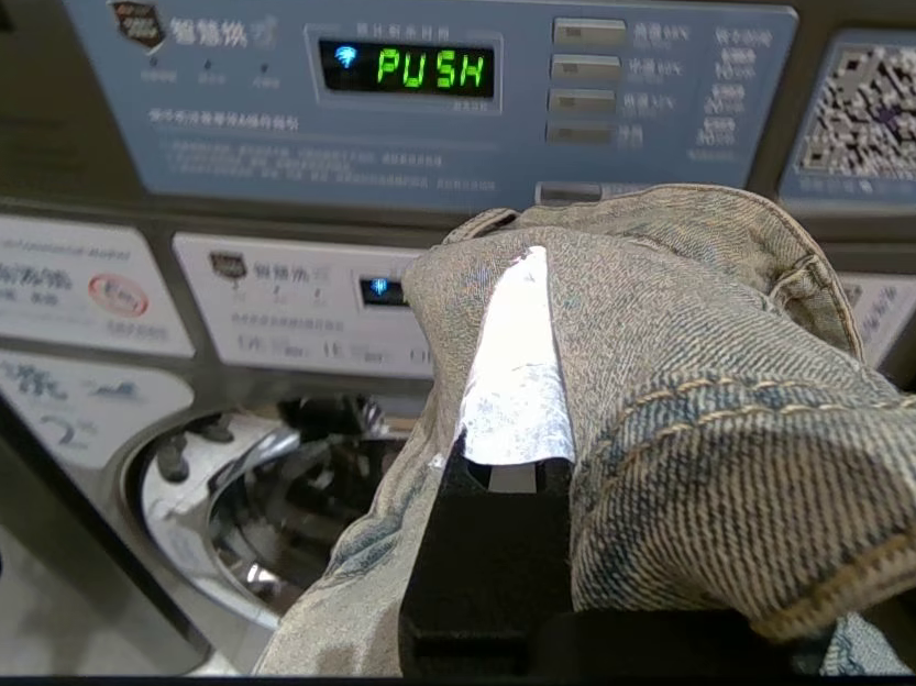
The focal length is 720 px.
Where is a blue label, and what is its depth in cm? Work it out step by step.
Location: (321, 96)
Edges: (101, 85), (764, 116)
Size in the image = √((764 − 101)² + (116 − 85)²) = 664 px
Actual size ≈ 27.6 cm
Distance from the camera = focal length × actual size ÷ size in the image = 720 × 27.6 ÷ 664 = 29.9 cm
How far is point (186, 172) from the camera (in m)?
0.33
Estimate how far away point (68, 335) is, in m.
0.44
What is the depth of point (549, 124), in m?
0.30
